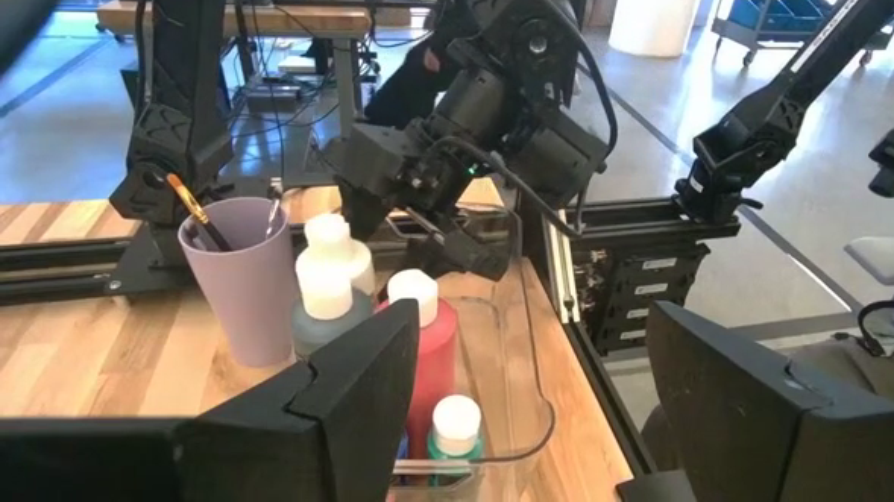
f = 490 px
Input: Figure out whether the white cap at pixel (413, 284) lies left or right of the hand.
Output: Left
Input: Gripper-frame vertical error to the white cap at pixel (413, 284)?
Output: Down 65 mm
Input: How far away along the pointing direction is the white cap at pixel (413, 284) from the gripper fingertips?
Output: 152 mm
